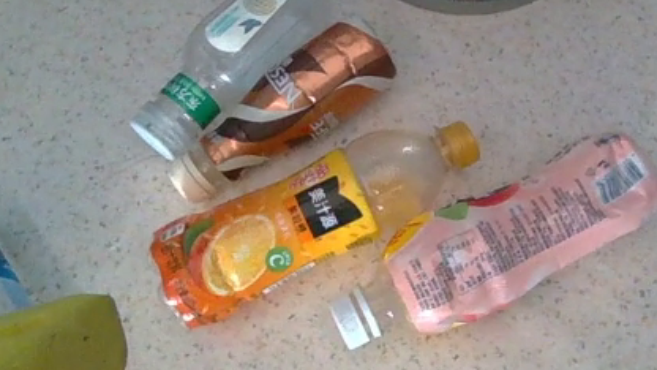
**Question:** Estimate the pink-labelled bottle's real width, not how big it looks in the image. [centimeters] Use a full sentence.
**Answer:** The true width of the pink-labelled bottle is 5.9 cm.

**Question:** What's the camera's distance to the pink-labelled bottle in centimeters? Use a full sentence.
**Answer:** From the lens, the pink-labelled bottle is about 33.8 cm away.

